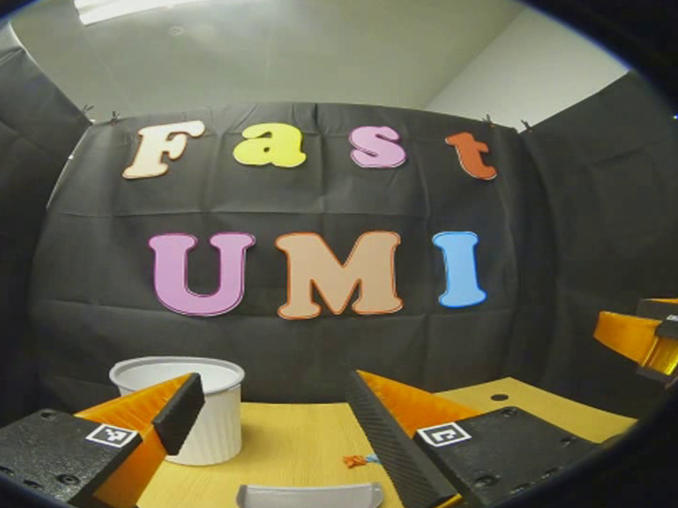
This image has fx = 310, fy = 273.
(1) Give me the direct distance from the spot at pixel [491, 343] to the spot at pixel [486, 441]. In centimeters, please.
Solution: About 75.0 centimeters
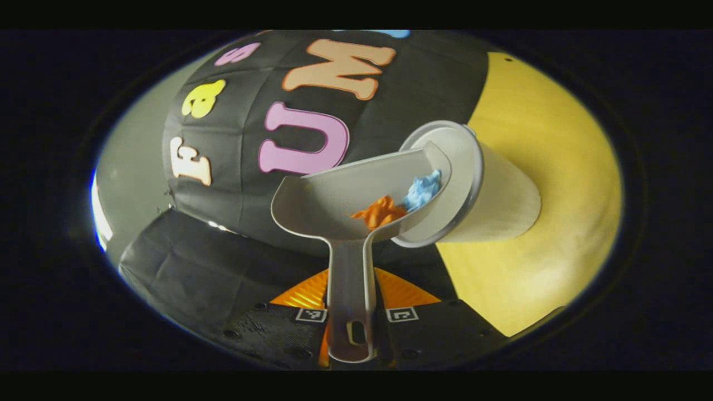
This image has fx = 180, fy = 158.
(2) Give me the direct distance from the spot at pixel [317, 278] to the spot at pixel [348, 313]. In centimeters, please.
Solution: About 3.7 centimeters
